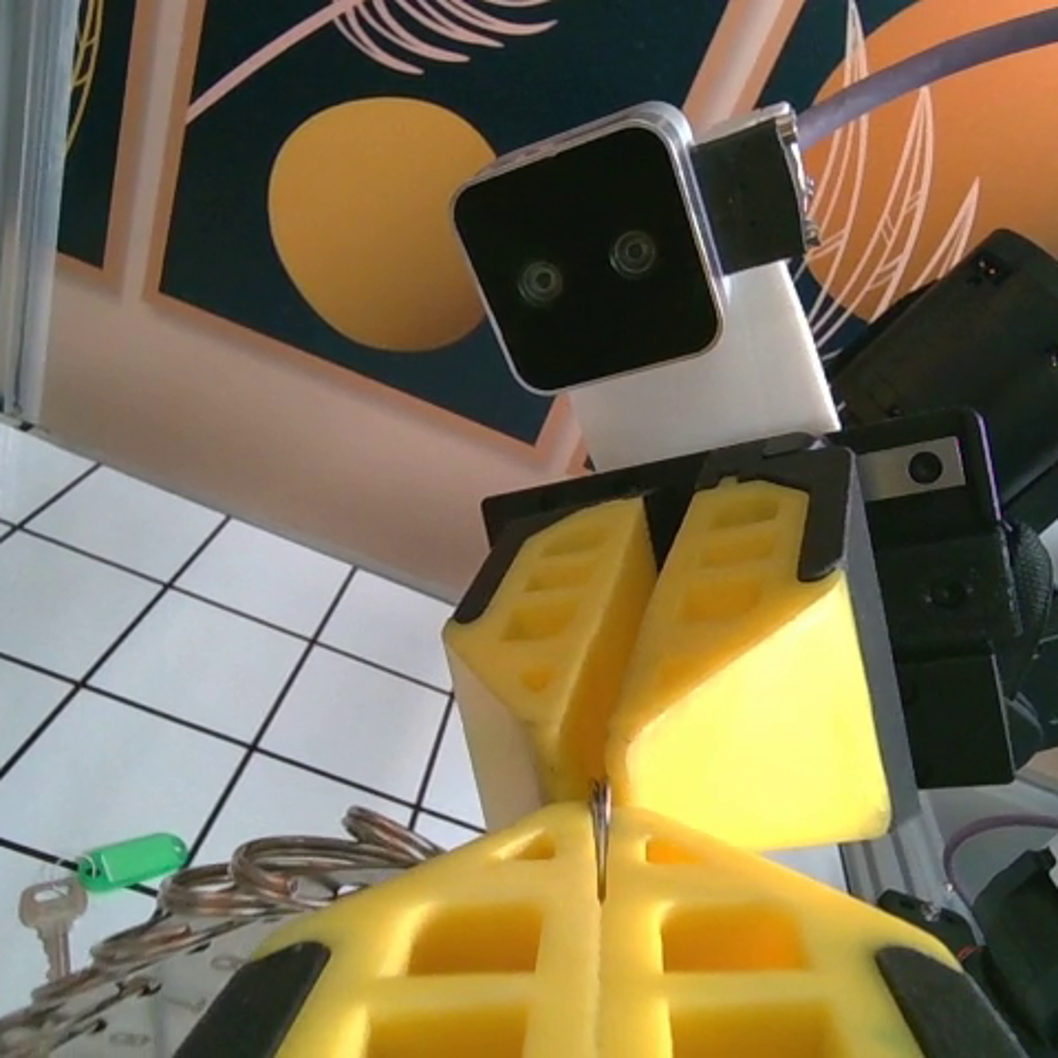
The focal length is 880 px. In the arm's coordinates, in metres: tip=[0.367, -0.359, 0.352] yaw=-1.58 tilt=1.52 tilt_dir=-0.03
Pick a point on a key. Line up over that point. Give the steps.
Key: at (49, 907)
Going straight down, the gripper lands at: (595, 851)
Error right in the image ~ -0.126 m
Error up in the image ~ 0.187 m, after correcting for the viewing angle (in raw pixels, the point is below the landing spot)
Image right, in the arm's axes = (cos(yaw), sin(yaw)) = (cos(-1.58), sin(-1.58)) = (-0.009, -1.000)
Image up, in the arm's axes = (-sin(yaw), cos(yaw)) = (1.000, -0.009)
Move = error right * image right + error up * image up = -0.126 * (-0.009, -1.000) + 0.187 * (1.000, -0.009) = (0.188, 0.124) m
Target = tip + move = (0.367, -0.359) + (0.188, 0.124) = (0.555, -0.235) m
Length of the move = sqrt(0.188**2 + 0.124**2) = 0.225 m
Lined up before moving (within 0.02 m)? 0.225 >= 0.02, so no
